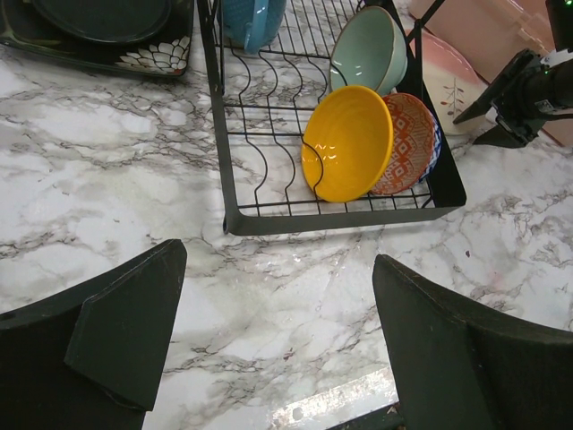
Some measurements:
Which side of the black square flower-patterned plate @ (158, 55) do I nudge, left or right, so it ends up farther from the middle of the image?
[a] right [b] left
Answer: a
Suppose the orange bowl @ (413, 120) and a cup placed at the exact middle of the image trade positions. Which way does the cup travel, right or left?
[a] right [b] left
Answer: a
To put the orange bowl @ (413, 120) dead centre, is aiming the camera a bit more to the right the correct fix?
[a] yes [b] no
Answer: a
